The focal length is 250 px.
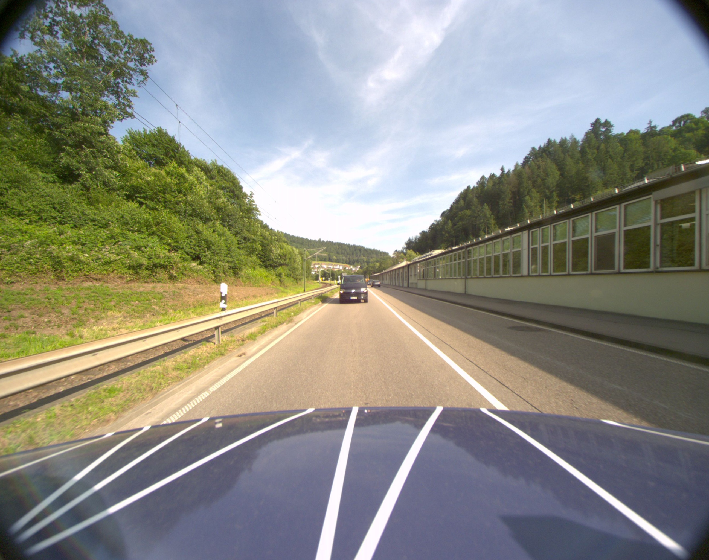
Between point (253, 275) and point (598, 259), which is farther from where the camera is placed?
point (253, 275)

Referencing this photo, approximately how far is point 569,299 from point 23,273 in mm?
23460

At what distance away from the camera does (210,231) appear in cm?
2612

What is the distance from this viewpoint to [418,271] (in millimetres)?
37367

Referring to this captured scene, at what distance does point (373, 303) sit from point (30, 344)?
1472 centimetres

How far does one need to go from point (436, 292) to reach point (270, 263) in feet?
145

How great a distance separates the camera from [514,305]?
13.1 meters

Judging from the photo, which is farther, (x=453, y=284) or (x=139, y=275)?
(x=453, y=284)

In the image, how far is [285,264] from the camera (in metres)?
61.4

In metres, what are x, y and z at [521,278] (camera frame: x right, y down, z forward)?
(9.04, -0.22, 13.56)

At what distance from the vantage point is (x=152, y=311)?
43.8 feet

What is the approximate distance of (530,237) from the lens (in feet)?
42.1

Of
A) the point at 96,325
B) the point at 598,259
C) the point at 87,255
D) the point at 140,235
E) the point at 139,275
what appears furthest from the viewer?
the point at 140,235

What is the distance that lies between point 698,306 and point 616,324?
1.62 metres

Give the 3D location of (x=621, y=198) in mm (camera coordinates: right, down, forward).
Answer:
(8905, -2810, 8364)

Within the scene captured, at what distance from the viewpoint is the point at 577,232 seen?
1033cm

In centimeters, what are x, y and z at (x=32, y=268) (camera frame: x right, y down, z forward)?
(-1453, -66, 1118)

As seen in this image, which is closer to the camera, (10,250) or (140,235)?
(10,250)

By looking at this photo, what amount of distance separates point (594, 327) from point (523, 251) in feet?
23.7

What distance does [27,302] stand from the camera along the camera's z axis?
371 inches

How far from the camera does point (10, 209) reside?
1576cm

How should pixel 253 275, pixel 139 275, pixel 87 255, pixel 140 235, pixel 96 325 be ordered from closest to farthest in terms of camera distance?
pixel 96 325 → pixel 87 255 → pixel 139 275 → pixel 140 235 → pixel 253 275

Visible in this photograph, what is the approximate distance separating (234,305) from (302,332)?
15.0m
